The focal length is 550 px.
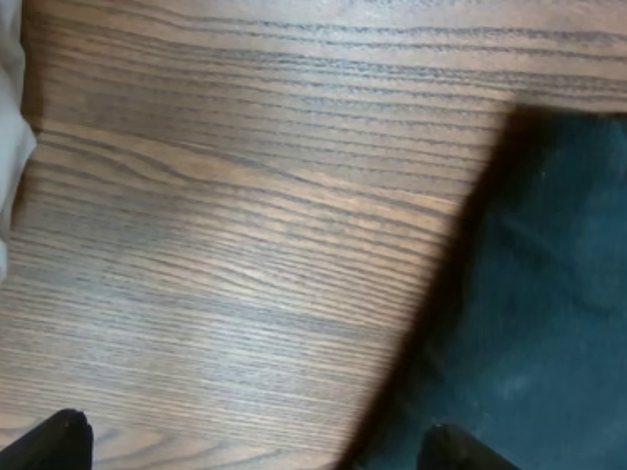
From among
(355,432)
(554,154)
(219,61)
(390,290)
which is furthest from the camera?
(355,432)

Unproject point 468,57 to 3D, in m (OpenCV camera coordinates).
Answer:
(0.064, -0.074, 0.235)

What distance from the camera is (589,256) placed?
24.4cm

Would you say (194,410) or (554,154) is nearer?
(554,154)

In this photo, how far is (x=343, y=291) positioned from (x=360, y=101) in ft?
0.305

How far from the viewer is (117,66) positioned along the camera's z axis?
21.1cm

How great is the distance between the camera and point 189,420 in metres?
0.290

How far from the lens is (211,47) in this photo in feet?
0.704

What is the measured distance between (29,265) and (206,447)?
0.142m

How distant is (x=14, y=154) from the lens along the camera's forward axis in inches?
7.44

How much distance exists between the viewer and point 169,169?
0.761 feet

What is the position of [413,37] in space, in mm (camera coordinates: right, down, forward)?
(40, -80, 228)

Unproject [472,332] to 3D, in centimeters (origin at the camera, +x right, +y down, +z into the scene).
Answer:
(7.5, 4.7, 26.7)

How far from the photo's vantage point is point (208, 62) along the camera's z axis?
0.711ft

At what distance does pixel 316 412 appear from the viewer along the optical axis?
11.90 inches

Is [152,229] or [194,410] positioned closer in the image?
[152,229]

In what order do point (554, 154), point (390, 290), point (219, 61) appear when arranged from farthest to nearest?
1. point (390, 290)
2. point (554, 154)
3. point (219, 61)

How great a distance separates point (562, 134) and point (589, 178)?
0.023 m

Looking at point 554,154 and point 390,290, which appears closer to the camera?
point 554,154

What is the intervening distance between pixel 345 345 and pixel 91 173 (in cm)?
15.2

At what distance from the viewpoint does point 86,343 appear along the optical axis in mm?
260

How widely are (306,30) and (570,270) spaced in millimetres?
152

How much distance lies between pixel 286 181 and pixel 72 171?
0.093 m
